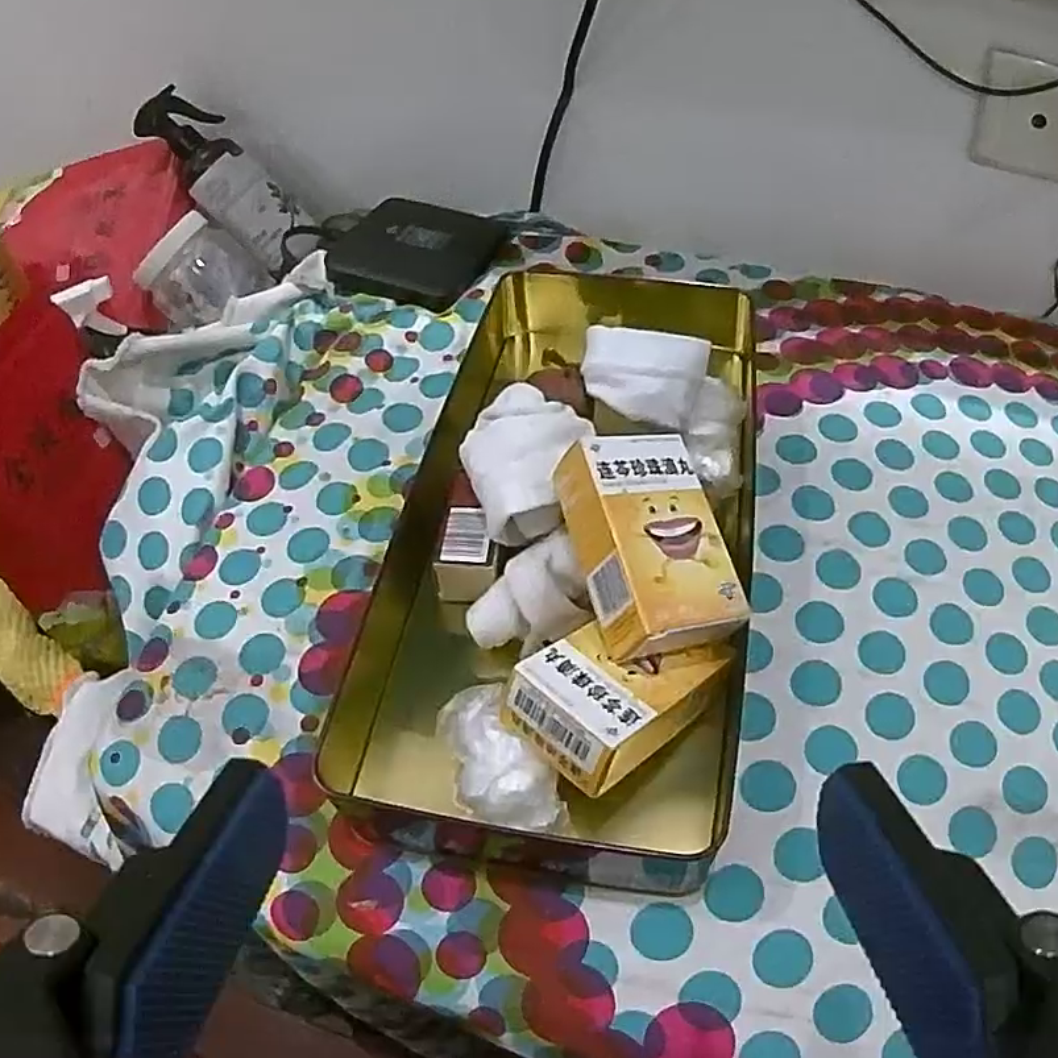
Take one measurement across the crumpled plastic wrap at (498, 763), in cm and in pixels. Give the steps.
Physical span: about 3.3 cm
Edge pixels: (454, 775), (537, 753)
Span in pixels = sqrt((537 - 454)^2 + (775 - 753)^2) = 86 px
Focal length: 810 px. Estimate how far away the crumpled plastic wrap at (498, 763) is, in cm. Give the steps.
Distance from the camera = focal length * physical span / span in pixels = 810 * 3.3 / 86 = 31.1 cm
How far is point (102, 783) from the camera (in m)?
0.341
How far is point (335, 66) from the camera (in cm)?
52.1
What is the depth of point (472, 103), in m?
0.527
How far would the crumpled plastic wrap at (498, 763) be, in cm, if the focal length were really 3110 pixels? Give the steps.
Distance from the camera = focal length * physical span / span in pixels = 3110 * 3.3 / 86 = 119.3 cm
